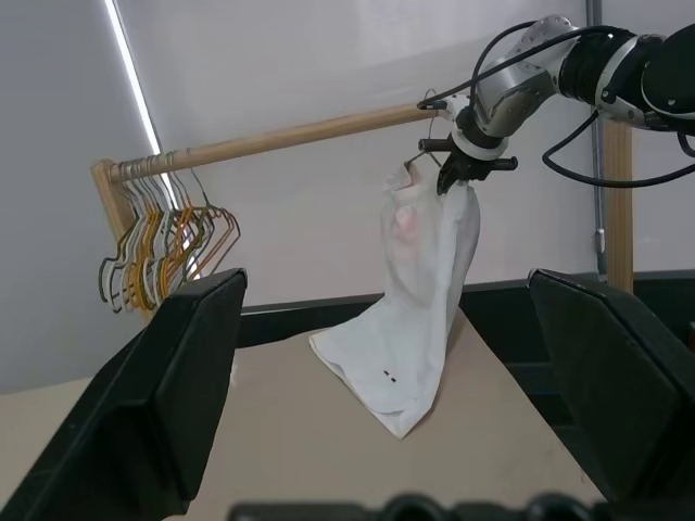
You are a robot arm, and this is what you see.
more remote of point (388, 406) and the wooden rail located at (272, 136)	The wooden rail located at (272, 136)
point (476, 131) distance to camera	46.3 centimeters
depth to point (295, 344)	68.0 centimeters
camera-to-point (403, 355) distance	57.5 centimeters
